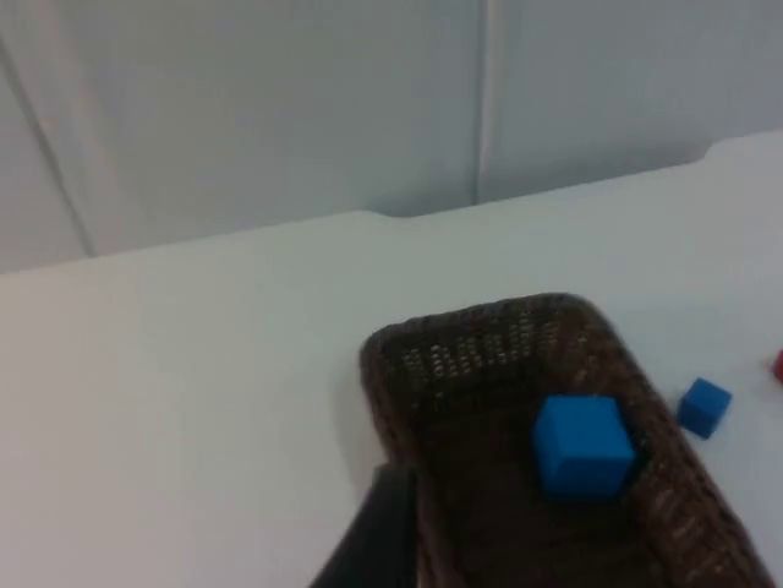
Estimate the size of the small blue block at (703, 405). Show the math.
Physical span ~ 3.9 cm
Opposite edges: (690, 429), (715, 384)
Span in the image = sqrt((715 - 690)**2 + (429 - 384)**2) = 51 px
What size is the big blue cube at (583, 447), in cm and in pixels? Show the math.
Physical span ~ 6.9 cm
Opposite edges: (583, 396), (583, 497)
Span in the image = 497 - 396 = 101 px
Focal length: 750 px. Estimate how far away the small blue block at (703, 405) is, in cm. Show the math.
Distance = focal length * physical span / span in the image = 750 * 3.9 / 51 = 57.4 cm
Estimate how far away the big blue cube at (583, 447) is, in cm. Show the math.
Distance = focal length * physical span / span in the image = 750 * 6.9 / 101 = 51.2 cm
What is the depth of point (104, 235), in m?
0.723
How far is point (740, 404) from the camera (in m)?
0.596
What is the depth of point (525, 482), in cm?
53.7
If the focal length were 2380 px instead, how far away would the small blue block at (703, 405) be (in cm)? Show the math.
Distance = focal length * physical span / span in the image = 2380 * 3.9 / 51 = 182.0 cm
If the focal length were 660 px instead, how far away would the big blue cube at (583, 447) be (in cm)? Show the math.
Distance = focal length * physical span / span in the image = 660 * 6.9 / 101 = 45.1 cm
